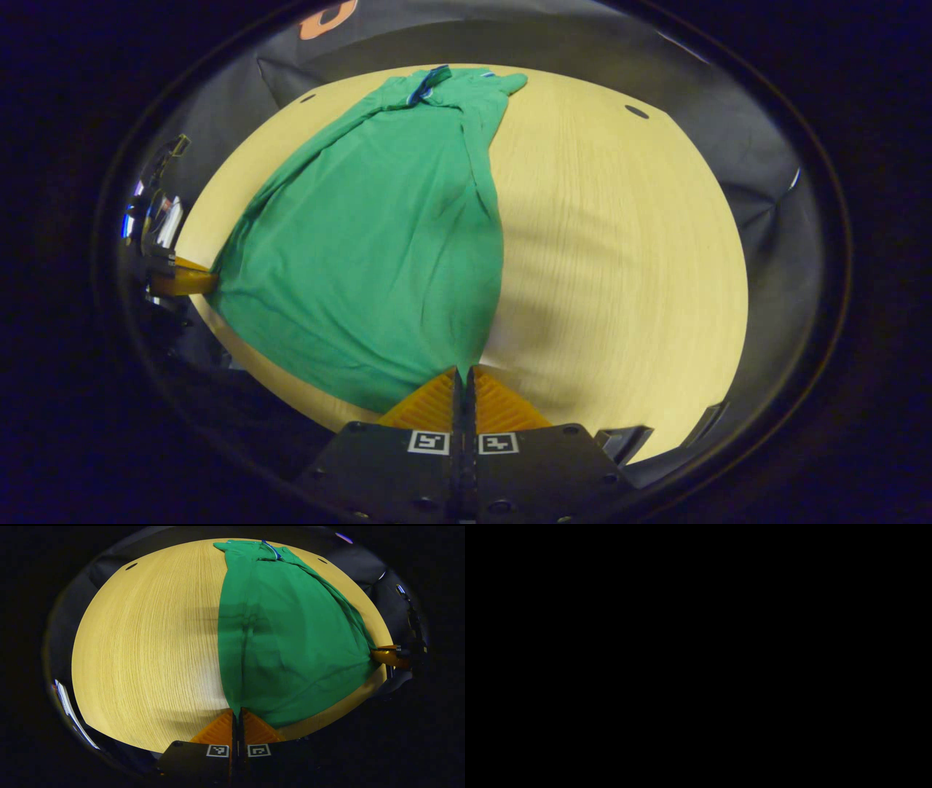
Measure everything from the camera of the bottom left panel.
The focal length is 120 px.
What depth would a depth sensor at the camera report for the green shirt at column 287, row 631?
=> Roughly 125 millimetres.
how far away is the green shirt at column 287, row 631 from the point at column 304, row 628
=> About 31 millimetres.
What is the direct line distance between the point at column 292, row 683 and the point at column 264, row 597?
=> It comes to 128 millimetres.
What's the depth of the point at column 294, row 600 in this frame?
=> It's roughly 130 millimetres from the lens.
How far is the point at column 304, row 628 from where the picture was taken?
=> 126 millimetres from the camera.
